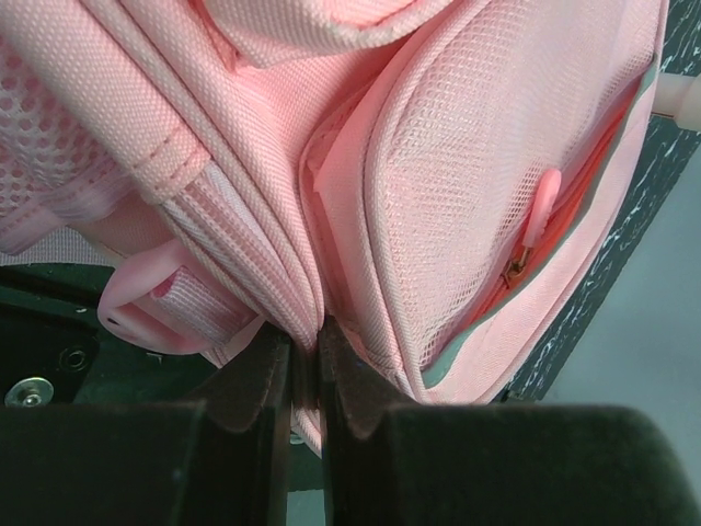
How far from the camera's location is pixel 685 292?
0.77 m

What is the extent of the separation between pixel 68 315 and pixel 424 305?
17.5cm

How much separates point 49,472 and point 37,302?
21.5cm

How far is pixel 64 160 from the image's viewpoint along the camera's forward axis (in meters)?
0.10

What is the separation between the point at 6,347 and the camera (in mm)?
196

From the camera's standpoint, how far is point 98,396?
24.2 cm

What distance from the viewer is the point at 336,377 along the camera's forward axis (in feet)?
0.30

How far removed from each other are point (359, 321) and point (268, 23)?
7.7 centimetres

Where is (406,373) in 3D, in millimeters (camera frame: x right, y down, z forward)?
(16, 32, 141)

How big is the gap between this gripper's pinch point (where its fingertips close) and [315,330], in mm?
28

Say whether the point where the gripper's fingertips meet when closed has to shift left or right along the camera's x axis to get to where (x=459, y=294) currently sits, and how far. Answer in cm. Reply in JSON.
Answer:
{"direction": "right", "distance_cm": 5.0}

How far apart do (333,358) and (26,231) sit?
3.56 inches

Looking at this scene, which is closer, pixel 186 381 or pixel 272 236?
pixel 272 236

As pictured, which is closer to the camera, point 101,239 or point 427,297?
point 101,239

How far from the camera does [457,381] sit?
0.566 feet

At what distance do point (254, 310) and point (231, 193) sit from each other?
0.04 meters

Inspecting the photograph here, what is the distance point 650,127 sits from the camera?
610 millimetres

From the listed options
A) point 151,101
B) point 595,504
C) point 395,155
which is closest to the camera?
point 595,504

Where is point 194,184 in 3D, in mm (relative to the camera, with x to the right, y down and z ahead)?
(-32, -16, 94)

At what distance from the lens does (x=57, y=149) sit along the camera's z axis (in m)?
0.10

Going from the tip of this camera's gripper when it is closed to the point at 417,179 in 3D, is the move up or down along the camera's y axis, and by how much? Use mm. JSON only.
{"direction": "up", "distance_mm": 40}

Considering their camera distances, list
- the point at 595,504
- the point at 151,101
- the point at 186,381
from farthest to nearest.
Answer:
the point at 186,381 → the point at 151,101 → the point at 595,504

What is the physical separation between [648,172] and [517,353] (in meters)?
0.60

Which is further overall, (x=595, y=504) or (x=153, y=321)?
(x=153, y=321)

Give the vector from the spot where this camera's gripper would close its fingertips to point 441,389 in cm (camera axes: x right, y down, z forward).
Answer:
(4.6, 2.4, 1.4)

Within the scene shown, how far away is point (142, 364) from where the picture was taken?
25.4 centimetres

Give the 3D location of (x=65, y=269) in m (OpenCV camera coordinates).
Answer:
(-0.133, 0.003, 0.210)
